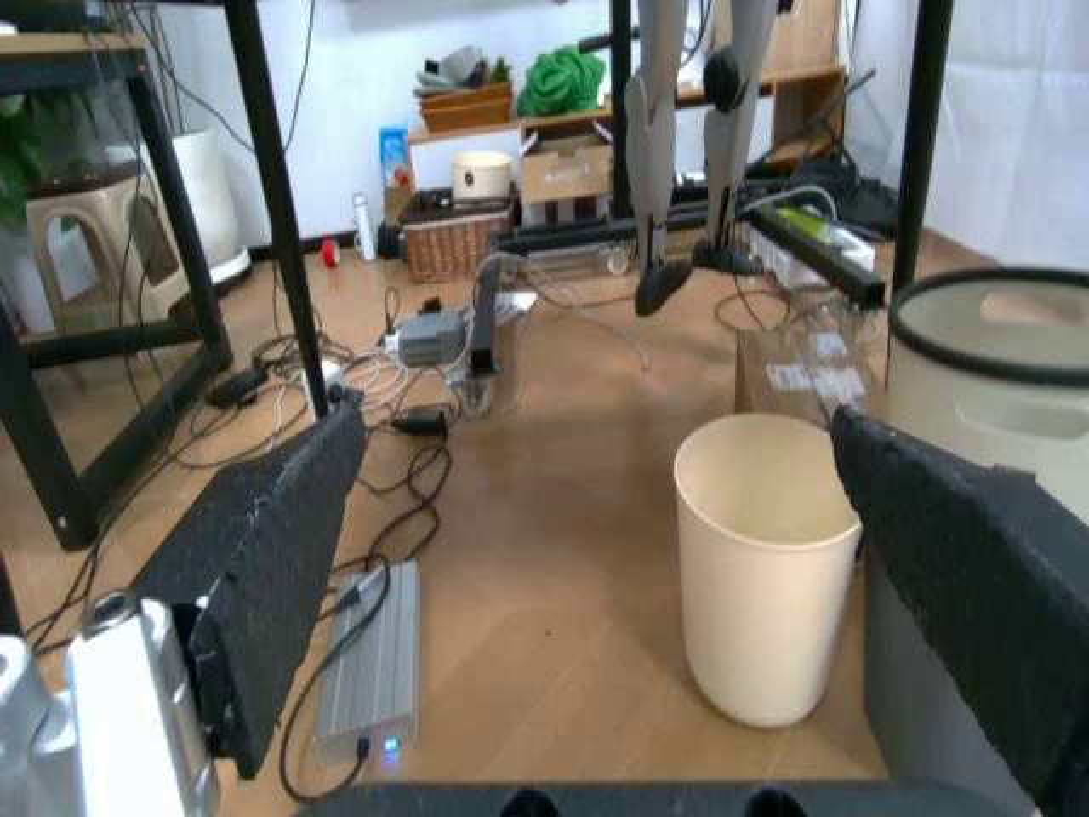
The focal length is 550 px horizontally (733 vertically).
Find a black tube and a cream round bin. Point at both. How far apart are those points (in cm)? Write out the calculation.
Black tube: at (928, 67), depth ~ 88.5 cm
Cream round bin: at (766, 518), depth ~ 77.3 cm
Gap across the image ~ 61.2 cm
Depth gap = 88.5 - 77.3 = 11.2 cm
Total distance = sqrt(gap across the image**2 + depth gap**2) = sqrt(61.2**2 + 11.2**2) = 62.2 cm
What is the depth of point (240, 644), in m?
0.08
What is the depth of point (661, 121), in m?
1.12
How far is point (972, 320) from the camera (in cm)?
58.6
